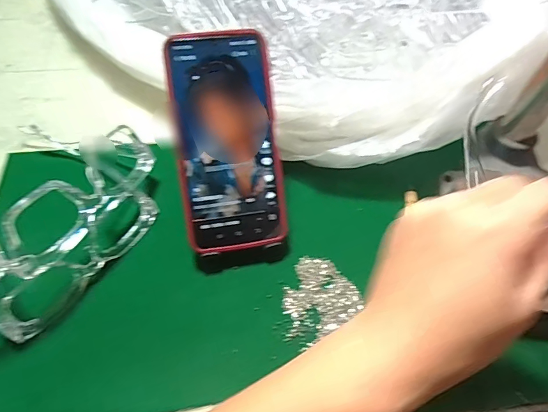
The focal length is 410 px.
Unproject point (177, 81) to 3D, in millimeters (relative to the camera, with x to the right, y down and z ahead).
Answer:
(-73, -94, 311)

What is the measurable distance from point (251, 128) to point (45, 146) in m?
0.230

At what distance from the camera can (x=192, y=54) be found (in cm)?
31.4

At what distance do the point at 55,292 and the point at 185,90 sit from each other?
188 millimetres

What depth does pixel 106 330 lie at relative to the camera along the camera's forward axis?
0.324m

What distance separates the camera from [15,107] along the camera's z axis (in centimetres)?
44.2

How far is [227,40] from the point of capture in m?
0.318

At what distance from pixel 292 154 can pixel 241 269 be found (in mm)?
119

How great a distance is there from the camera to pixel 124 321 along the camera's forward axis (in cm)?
32.8

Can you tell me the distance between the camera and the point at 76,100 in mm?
452

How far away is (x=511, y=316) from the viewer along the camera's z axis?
0.180m

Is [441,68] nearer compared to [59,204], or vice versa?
[59,204]

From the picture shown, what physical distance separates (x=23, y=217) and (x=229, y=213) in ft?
0.476

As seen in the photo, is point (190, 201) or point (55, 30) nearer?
point (190, 201)

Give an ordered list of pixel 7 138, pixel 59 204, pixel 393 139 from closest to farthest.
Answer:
pixel 59 204 → pixel 393 139 → pixel 7 138

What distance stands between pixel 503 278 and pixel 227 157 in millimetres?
214

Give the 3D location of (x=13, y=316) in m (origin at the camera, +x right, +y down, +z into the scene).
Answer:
(-0.192, 0.081, 0.303)

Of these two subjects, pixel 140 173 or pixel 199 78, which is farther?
pixel 140 173

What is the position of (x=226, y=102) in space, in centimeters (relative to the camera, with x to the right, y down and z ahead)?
(-3.7, -8.2, 32.2)

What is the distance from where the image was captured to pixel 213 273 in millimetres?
346

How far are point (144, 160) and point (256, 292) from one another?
0.155 m

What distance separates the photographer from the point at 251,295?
0.335 m

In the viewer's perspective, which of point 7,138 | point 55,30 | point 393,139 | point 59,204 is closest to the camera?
point 59,204
